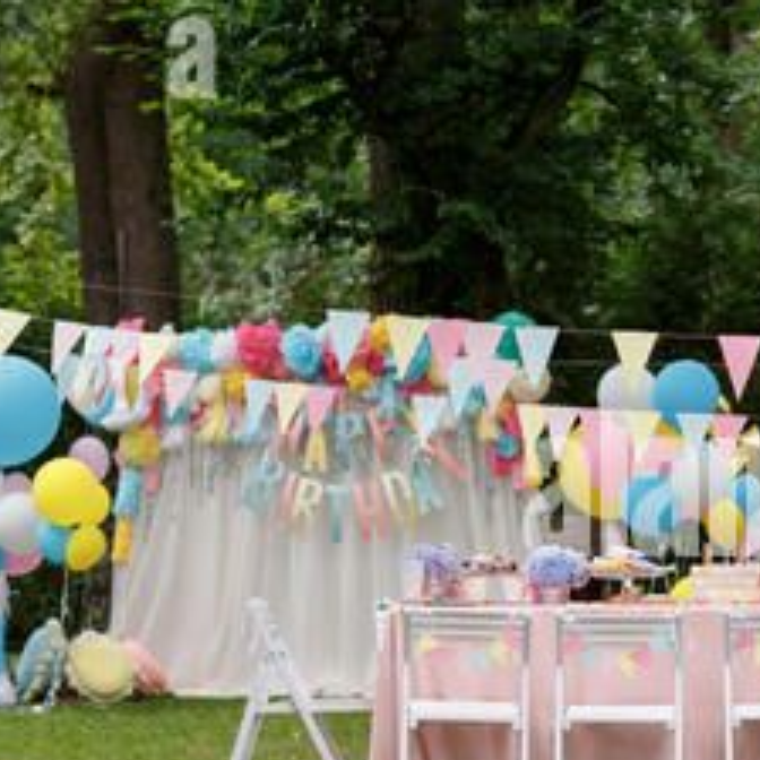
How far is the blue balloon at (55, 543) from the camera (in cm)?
1453.1
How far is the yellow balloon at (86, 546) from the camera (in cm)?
1457.8
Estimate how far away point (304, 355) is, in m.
14.930
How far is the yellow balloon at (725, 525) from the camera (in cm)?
1232.8
